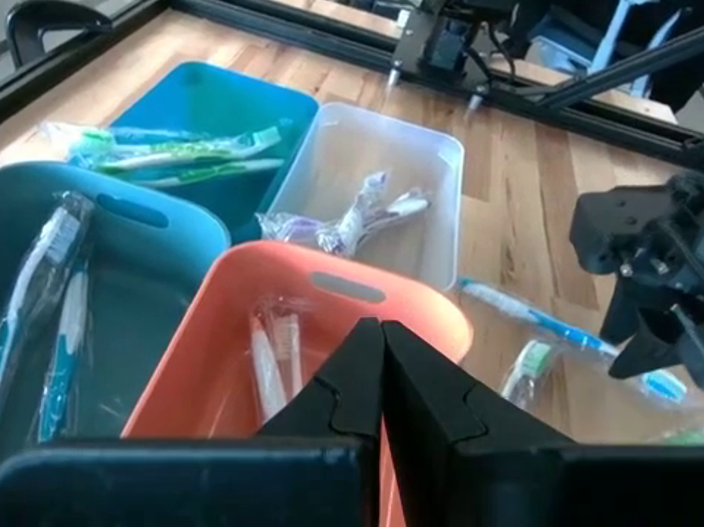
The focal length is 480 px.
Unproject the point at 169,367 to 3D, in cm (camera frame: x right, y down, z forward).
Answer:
(-8.2, 4.7, 21.1)

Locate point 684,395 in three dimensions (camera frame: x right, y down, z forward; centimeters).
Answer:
(25.1, 10.0, 36.5)

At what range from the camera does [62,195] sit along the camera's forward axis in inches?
11.09

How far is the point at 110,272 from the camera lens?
0.315 meters

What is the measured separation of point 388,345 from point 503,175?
46.7 centimetres

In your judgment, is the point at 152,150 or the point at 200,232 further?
the point at 152,150

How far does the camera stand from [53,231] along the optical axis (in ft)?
0.893

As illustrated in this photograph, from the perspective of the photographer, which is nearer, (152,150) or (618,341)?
(152,150)

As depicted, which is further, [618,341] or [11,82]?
[11,82]

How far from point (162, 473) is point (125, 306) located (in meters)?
0.301

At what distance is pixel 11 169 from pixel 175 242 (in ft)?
0.324

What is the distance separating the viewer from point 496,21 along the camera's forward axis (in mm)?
570

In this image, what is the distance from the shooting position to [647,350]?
29.7 centimetres

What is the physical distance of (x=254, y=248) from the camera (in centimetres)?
26.5

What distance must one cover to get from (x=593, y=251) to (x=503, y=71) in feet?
1.533

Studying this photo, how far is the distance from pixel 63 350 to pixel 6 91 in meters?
0.282

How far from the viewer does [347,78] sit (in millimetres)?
589

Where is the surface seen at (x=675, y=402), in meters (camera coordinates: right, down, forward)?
(0.240, 0.104, 0.359)

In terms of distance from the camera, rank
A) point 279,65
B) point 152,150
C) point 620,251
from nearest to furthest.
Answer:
point 620,251
point 152,150
point 279,65

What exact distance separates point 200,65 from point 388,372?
402mm

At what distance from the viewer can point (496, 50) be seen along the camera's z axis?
0.694 meters

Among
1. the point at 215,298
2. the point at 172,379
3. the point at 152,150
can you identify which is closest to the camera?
the point at 172,379

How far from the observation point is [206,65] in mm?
411
